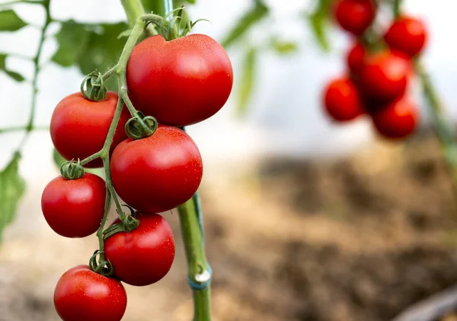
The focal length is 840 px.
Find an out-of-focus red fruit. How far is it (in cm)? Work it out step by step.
Position in the image: (384, 77)
Edge pixels: (364, 97), (403, 56)
Span in pixels = √((403 − 364)² + (97 − 56)²) = 57 px
Physical span ≈ 6.5 cm
Depth = focal length × physical span / span in pixels = 840 × 6.5 / 57 = 95.8 cm
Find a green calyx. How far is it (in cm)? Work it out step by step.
Position in the image: (172, 24)
Edge pixels: (146, 24), (209, 21)
Span in pixels = √((209 − 146)² + (24 − 21)²) = 63 px
Physical span ≈ 3.7 cm
Depth = focal length × physical span / span in pixels = 840 × 3.7 / 63 = 49.3 cm
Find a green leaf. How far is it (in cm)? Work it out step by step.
Position in the image: (90, 46)
Edge pixels: (58, 46), (123, 47)
Span in pixels = √((123 − 58)² + (47 − 46)²) = 65 px
Physical span ≈ 5.1 cm
Depth = focal length × physical span / span in pixels = 840 × 5.1 / 65 = 65.9 cm
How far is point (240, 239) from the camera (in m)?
1.316
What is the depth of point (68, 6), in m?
1.331
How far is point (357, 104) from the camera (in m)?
1.011
